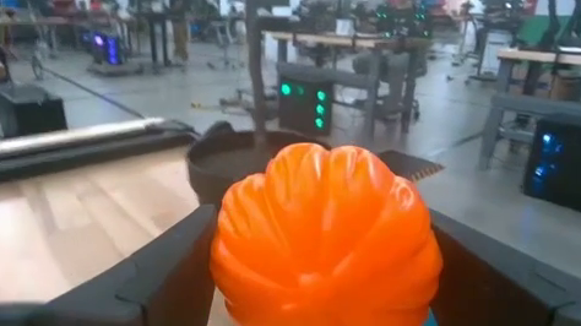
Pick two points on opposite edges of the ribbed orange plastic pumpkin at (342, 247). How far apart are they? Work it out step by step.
Physical size ≈ 4.8 cm
Edges: (227, 311), (424, 202)
Size in pixels = √((424 − 227)² + (311 − 202)²) = 225 px
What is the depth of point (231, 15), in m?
5.238
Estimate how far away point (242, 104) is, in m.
4.116
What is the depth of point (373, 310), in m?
0.076
